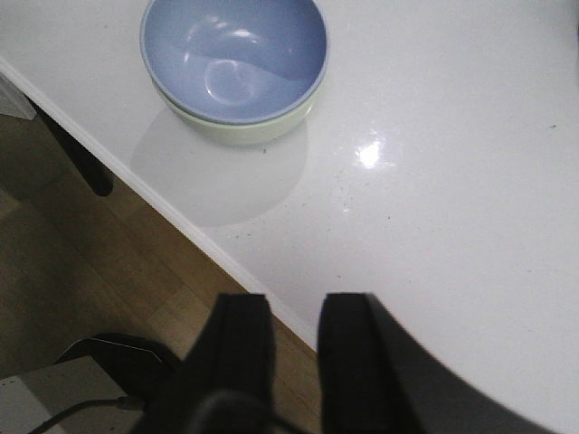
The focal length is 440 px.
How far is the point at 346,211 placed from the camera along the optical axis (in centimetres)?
34.4

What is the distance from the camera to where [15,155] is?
1.239 m

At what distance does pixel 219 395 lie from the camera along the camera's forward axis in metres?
0.079

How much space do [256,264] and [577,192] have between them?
0.256m

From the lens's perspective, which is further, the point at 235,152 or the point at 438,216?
the point at 235,152

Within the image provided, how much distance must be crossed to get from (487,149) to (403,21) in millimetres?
156

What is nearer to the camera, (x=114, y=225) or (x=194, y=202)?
(x=194, y=202)

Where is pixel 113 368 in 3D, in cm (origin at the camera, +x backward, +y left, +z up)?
(-95.6, 36.8, -34.5)

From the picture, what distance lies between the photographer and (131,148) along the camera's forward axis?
0.368 metres

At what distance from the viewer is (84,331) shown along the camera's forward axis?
103.2 cm

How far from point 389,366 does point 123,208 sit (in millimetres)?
1173

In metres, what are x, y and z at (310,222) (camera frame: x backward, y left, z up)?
(-0.340, -0.019, -0.012)

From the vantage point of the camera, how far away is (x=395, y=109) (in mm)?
387

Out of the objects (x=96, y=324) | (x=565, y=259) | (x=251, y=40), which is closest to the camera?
(x=565, y=259)

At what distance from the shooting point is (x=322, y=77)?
0.317 metres

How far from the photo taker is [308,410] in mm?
967

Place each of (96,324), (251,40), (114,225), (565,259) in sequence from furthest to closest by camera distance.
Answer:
1. (114,225)
2. (96,324)
3. (251,40)
4. (565,259)

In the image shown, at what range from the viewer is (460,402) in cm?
7.3

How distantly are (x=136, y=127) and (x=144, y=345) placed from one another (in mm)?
761

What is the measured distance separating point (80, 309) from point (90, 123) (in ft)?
2.651

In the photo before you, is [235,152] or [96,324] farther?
[96,324]

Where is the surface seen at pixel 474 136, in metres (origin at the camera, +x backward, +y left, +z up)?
(-0.374, -0.157, 0.058)
